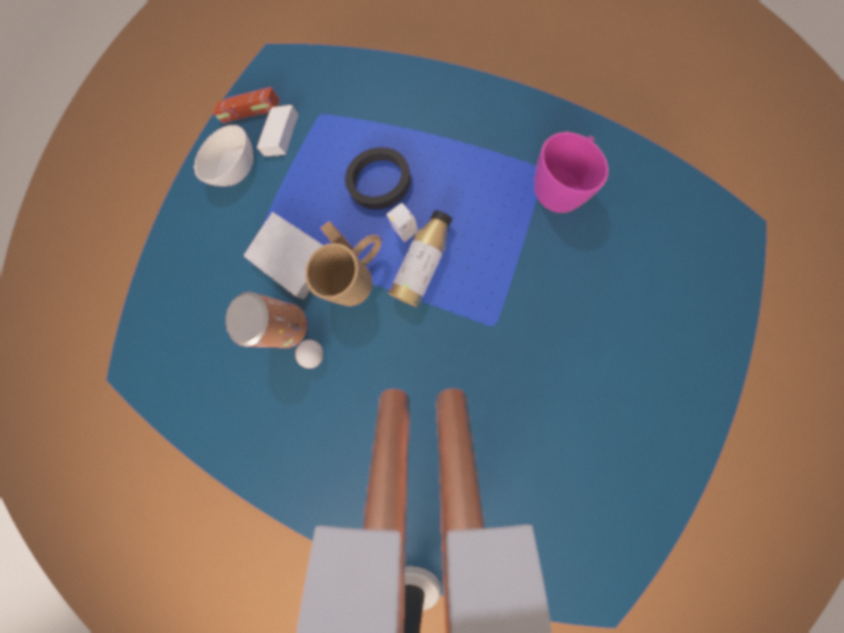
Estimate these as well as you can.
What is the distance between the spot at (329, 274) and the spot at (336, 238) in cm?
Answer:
6.6
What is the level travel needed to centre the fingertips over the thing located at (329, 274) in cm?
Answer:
17.9
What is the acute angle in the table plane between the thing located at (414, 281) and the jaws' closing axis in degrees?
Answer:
65
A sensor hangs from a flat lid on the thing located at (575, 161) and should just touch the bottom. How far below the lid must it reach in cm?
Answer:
8.3
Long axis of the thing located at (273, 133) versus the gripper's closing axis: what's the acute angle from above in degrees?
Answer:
83
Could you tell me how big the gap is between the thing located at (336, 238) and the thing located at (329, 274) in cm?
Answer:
0.9
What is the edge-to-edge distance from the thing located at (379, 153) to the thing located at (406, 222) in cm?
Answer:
3.1
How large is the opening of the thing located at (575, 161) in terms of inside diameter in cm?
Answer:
8.9
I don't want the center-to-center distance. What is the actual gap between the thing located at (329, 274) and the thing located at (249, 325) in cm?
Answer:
4.9
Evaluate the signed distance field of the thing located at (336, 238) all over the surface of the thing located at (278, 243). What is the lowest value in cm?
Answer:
1.2
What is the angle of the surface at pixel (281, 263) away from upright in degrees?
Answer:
90
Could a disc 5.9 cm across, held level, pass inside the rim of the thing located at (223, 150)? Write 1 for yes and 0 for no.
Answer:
1
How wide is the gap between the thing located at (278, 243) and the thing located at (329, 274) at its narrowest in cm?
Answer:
1.6
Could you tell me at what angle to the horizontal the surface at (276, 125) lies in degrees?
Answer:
1
